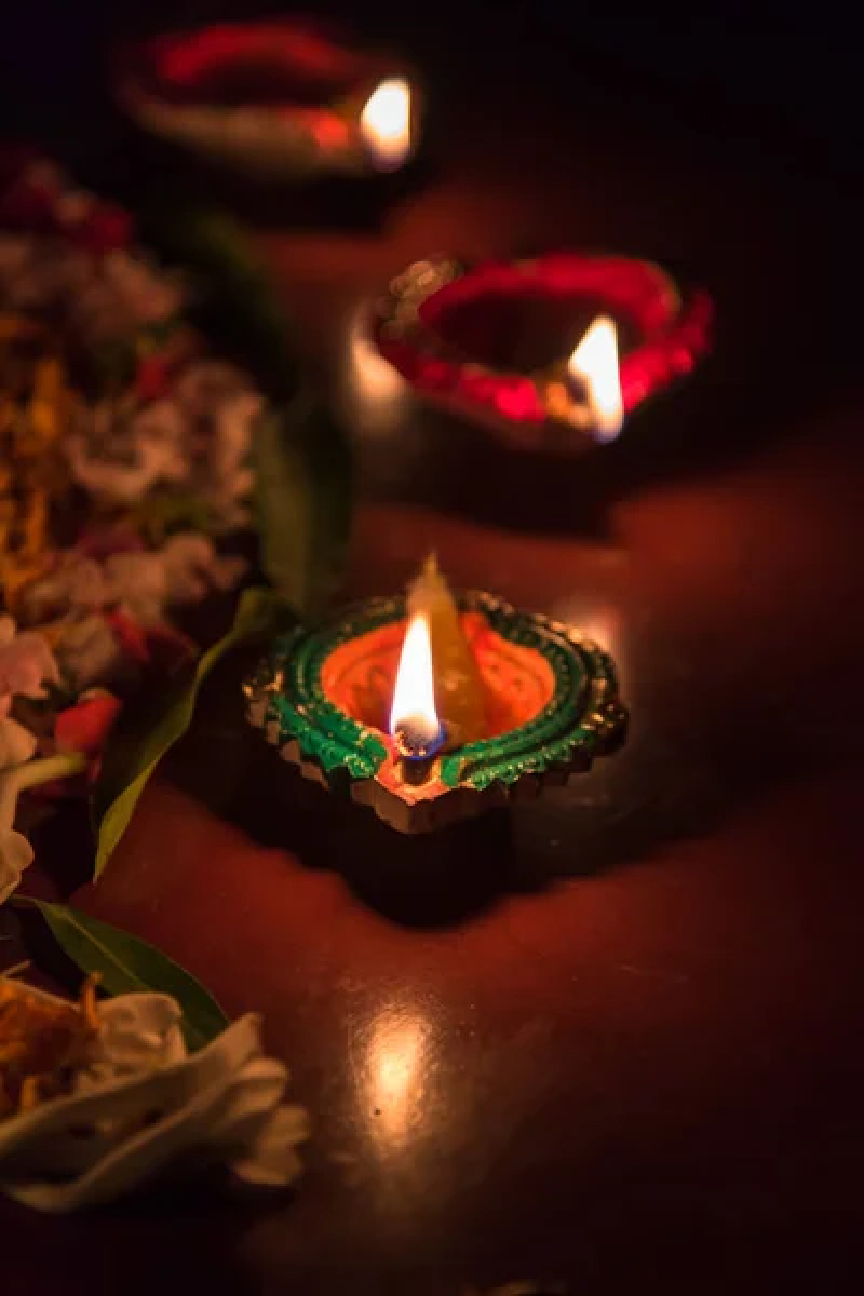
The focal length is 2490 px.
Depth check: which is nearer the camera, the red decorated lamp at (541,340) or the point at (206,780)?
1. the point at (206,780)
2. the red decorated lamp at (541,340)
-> 1. the point at (206,780)
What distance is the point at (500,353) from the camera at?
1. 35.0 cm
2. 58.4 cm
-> 2. 58.4 cm
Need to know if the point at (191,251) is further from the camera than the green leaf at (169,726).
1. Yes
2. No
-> 1. Yes
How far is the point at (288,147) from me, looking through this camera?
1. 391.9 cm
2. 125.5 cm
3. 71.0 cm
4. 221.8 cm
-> 3. 71.0 cm
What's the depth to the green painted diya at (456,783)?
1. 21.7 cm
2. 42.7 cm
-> 2. 42.7 cm
